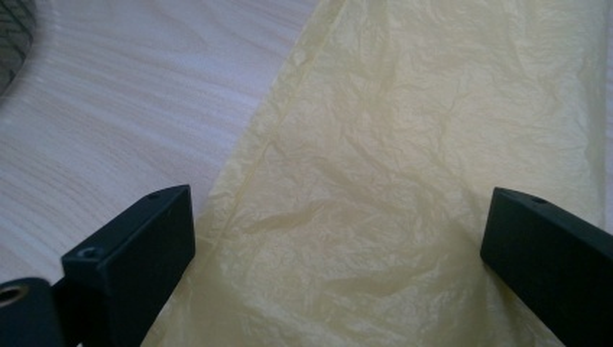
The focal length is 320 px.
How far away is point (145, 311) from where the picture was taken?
65mm

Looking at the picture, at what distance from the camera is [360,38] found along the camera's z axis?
141 mm

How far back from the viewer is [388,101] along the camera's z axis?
0.410 ft

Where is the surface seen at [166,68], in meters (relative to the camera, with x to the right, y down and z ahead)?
(-0.061, -0.046, 0.137)

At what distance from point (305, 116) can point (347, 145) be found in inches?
0.81

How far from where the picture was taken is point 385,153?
0.12 m

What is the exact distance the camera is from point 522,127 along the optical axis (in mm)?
118

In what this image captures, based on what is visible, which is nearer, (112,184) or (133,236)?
(133,236)

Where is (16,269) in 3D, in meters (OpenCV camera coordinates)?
(-0.092, 0.031, 0.099)

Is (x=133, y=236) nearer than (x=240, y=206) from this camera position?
Yes

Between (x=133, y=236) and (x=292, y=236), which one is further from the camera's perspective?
(x=292, y=236)

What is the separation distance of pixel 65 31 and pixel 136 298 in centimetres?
15.3

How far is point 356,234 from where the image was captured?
104 mm

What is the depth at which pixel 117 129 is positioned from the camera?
123mm

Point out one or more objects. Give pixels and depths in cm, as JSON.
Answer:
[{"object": "yellow bag", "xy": [405, 159], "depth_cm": 11.4}]

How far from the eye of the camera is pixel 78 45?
0.15 m

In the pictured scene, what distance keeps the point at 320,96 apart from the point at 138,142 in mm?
73

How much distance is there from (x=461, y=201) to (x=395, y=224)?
2.5 cm
